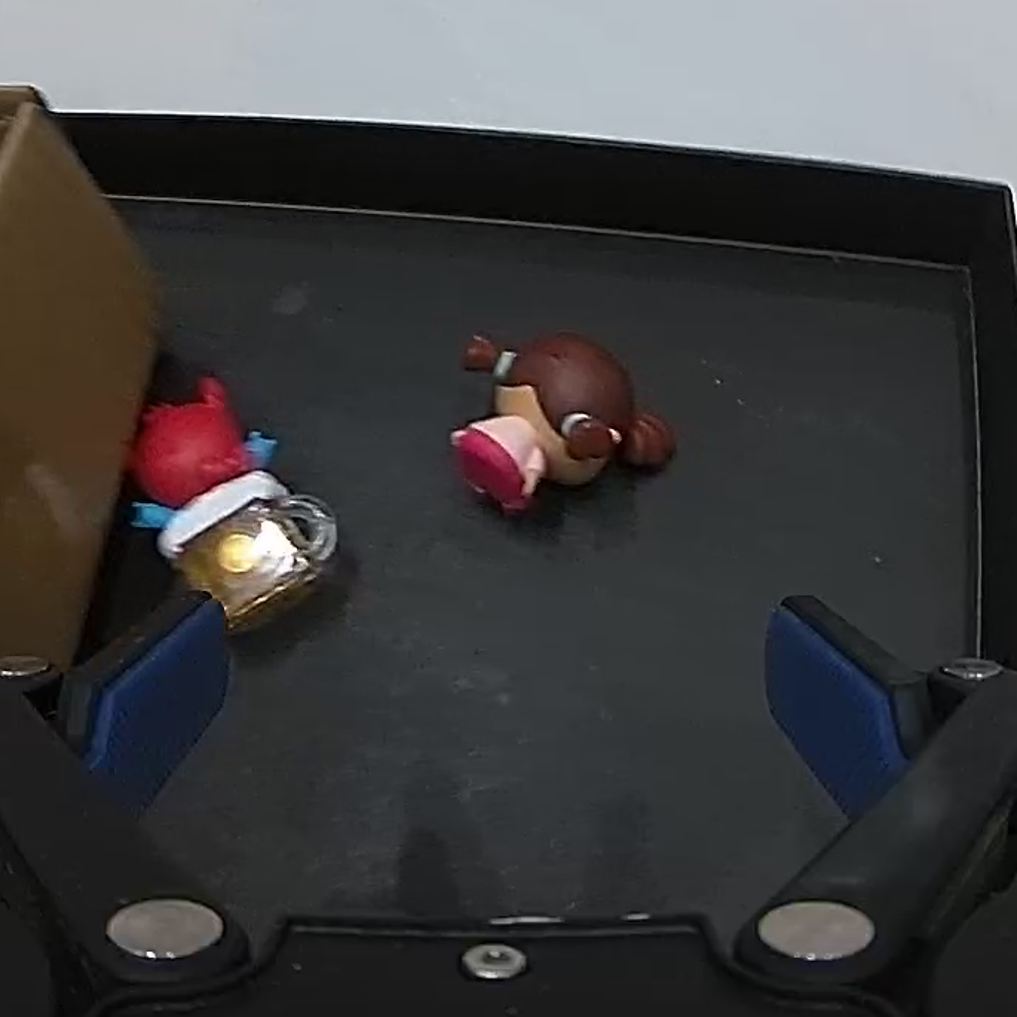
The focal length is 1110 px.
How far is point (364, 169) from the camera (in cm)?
30.9
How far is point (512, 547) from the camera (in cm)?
26.4
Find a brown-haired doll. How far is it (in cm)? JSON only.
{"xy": [564, 401], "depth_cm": 25.1}
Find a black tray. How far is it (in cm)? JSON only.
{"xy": [515, 716], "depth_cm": 24.1}
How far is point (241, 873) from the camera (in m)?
0.225
